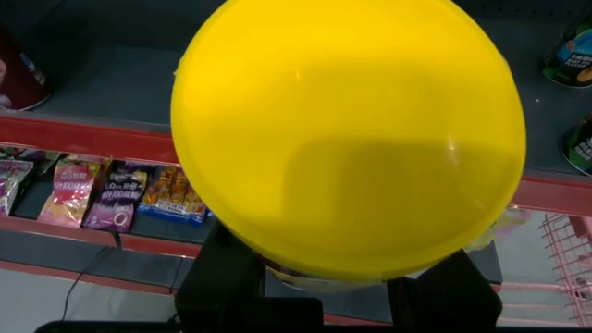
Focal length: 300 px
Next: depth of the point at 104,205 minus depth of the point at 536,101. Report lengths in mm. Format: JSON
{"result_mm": 362}
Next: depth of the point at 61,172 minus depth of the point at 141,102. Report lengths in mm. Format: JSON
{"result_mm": 399}
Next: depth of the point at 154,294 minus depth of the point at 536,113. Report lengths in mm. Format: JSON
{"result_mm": 722}
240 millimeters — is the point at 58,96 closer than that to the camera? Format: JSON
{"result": false}
